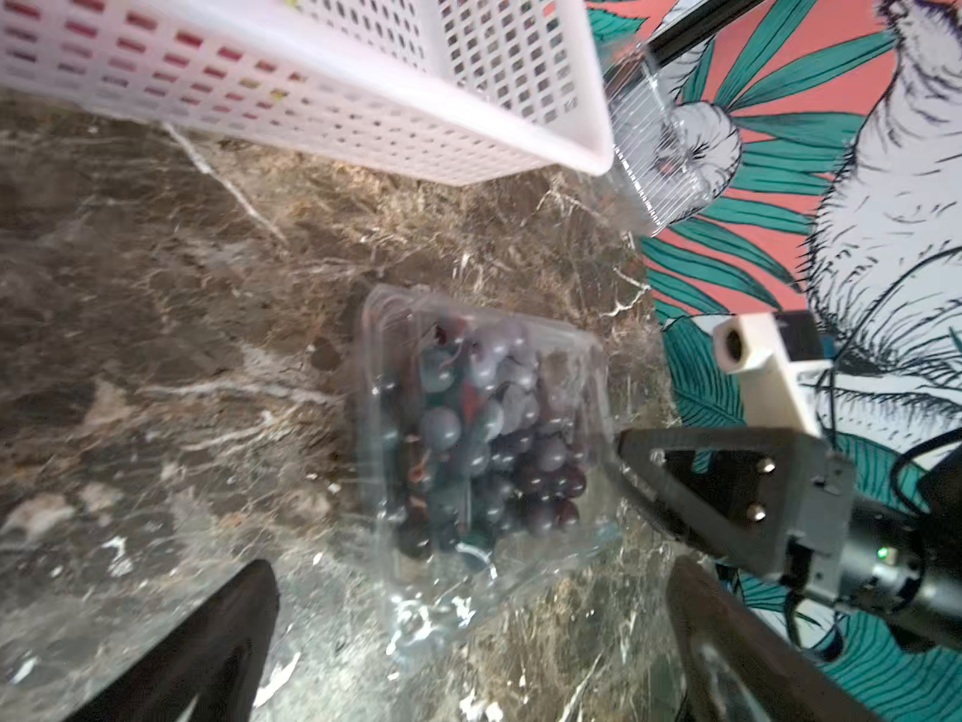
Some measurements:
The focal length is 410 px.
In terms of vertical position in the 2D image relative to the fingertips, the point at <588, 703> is further down.
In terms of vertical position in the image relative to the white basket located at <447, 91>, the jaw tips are further down.
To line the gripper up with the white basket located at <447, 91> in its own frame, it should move 0.7 centimetres left and 10.0 centimetres up.
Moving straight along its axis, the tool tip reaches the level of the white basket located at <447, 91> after 10.4 centimetres.
